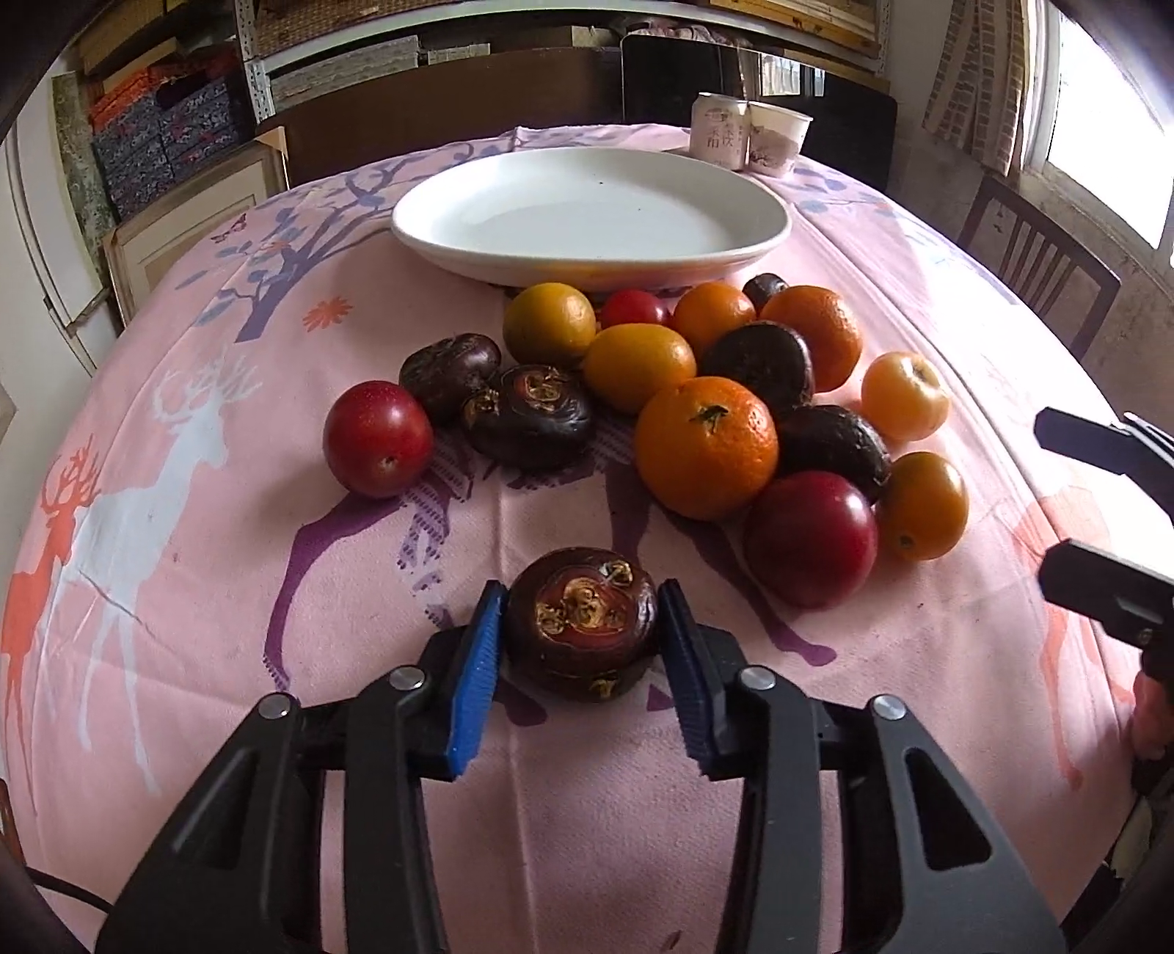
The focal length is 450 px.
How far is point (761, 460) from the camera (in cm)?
11.9
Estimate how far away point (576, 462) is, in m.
0.157
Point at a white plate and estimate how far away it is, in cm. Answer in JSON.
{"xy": [593, 220], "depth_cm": 27.0}
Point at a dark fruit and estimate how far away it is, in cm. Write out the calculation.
Pixel: (580, 614)
Endpoints: (504, 624), (653, 624)
Span in pixels = 653 - 504 = 149 px
Real span ≈ 3.7 cm
Distance from the camera = focal length × real span / span in pixels = 450 × 3.7 / 149 = 11.2 cm
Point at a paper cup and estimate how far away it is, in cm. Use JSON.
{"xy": [776, 130], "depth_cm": 33.5}
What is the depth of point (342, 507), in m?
0.146
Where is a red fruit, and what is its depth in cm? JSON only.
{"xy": [376, 435], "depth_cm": 12.9}
